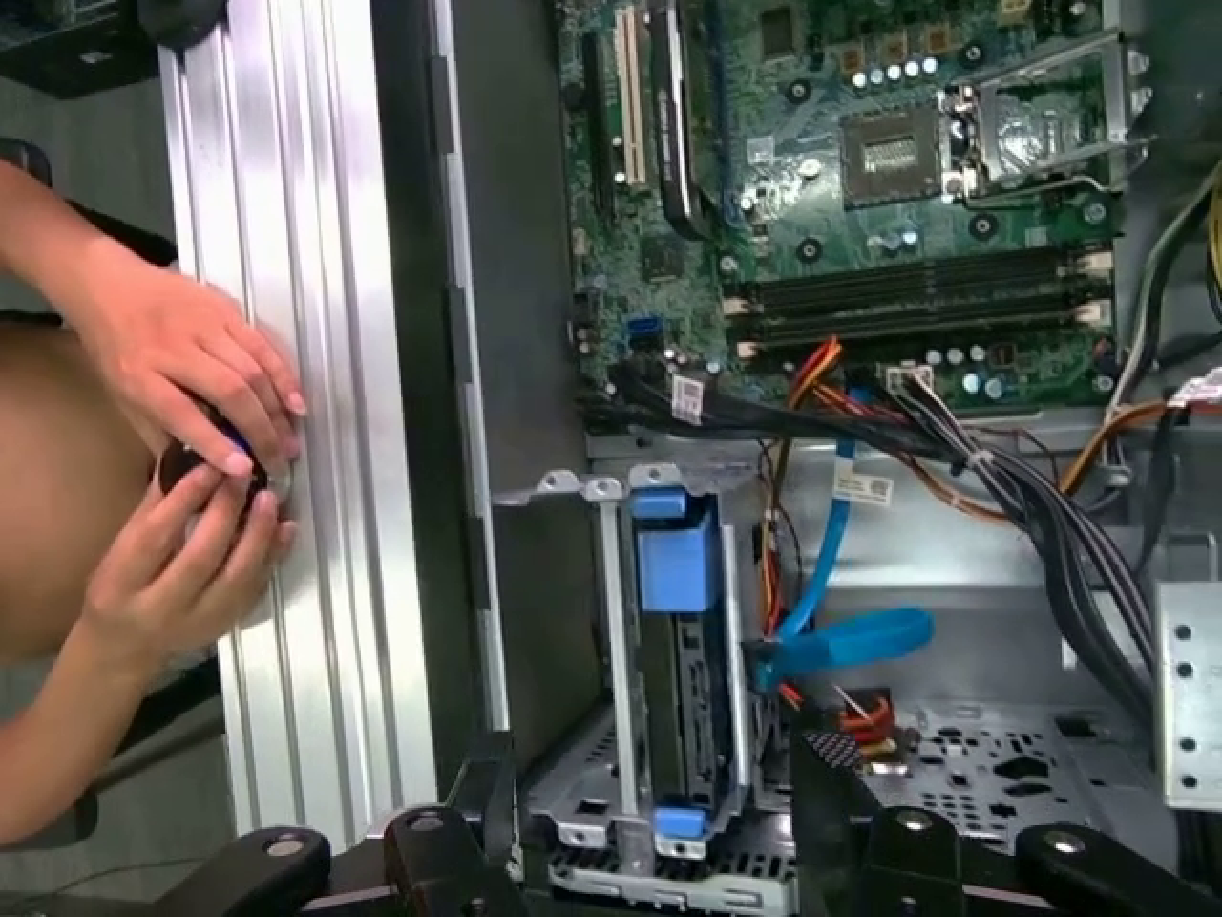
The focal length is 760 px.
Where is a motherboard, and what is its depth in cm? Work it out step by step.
Position in the image: (888, 176)
Endpoints: (569, 206), (1119, 206)
Span in pixels = 1119 - 569 = 550 px
True span ≈ 25.1 cm
Distance = focal length · true span / span in pixels = 760 · 25.1 / 550 = 34.7 cm
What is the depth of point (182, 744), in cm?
137.2
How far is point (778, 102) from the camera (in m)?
0.358
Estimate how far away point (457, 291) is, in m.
0.251
